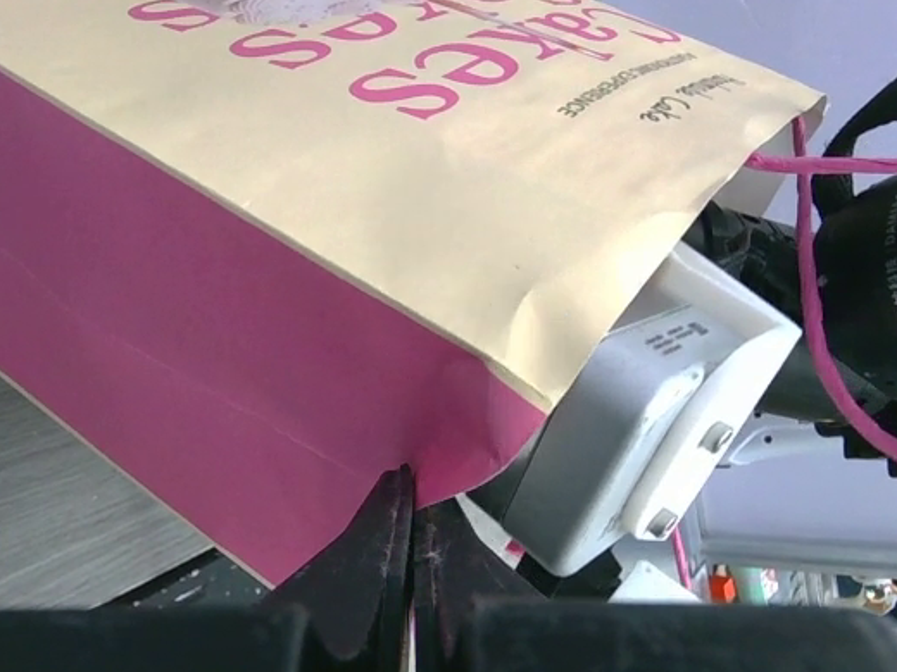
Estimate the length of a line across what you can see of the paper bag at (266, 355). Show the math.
Real span ≈ 13.2 cm
Opposite edges: (266, 26), (266, 578)
Apparent span = 578 - 26 = 552 px
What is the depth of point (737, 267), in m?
0.202
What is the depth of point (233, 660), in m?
0.032
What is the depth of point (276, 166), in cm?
13.7
